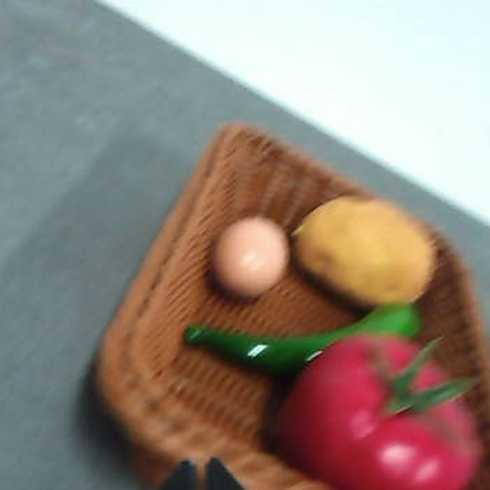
Input: If you stood in front of the camera, facing it, which way, left or right, would you turn your head to look straight at the tomato at <375, 422>?
Output: left
Input: Going by the picture, should the tomato at <375, 422> be shifted left or right to make it less off-centre?
Output: left
